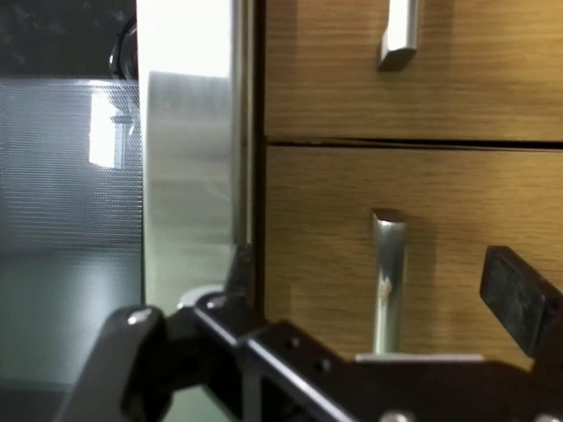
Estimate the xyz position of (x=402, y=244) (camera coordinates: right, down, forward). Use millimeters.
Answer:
(42, 12, 150)

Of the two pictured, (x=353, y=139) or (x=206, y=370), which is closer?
(x=206, y=370)

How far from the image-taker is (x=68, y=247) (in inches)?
14.61

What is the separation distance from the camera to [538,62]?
6.53 inches

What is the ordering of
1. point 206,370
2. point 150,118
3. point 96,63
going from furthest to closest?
point 96,63, point 150,118, point 206,370

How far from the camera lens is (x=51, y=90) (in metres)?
0.363

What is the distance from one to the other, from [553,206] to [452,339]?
0.068 meters

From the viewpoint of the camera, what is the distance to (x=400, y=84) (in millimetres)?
171

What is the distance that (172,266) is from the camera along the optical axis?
155mm

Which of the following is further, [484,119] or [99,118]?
[99,118]

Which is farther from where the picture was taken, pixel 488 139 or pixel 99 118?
pixel 99 118

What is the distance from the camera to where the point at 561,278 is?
17.3cm

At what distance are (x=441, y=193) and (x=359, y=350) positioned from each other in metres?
0.075

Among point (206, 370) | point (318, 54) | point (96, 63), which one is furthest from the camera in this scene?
point (96, 63)

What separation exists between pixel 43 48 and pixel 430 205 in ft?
1.135

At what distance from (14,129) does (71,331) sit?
0.179 m

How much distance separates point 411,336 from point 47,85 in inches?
13.69

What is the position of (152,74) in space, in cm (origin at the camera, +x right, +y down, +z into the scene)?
(-4.4, -4.7, 14.8)

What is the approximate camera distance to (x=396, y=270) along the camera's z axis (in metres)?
0.153

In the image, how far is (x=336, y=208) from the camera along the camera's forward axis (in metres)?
0.178

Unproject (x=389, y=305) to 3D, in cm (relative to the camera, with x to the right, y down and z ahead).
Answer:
(3.9, 3.5, 15.6)

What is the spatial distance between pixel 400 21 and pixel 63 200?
1.063 feet

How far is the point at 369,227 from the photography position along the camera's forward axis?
0.178 meters
